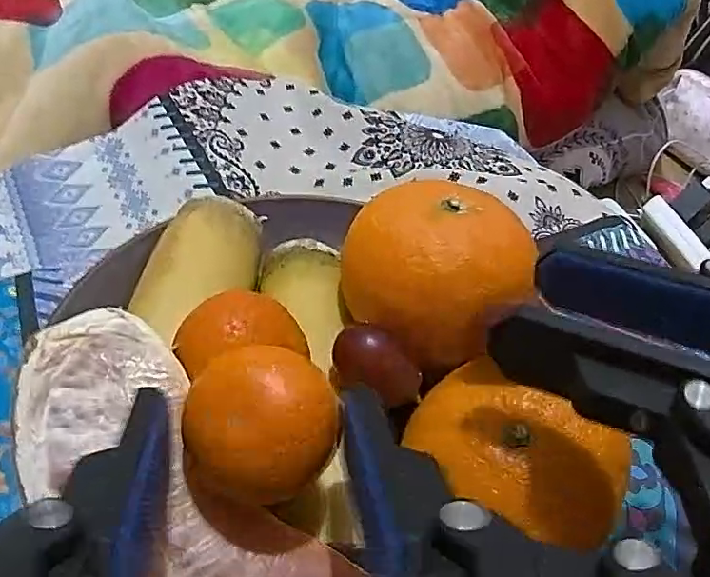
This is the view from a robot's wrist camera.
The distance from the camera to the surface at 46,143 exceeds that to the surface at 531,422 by 19 cm.
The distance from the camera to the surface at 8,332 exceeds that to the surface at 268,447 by 8 cm.
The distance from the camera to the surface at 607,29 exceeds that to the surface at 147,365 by 41 cm.
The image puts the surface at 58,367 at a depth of 12 cm.
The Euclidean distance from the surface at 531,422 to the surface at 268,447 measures 7 cm.
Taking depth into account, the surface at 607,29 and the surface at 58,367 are 61 cm apart.
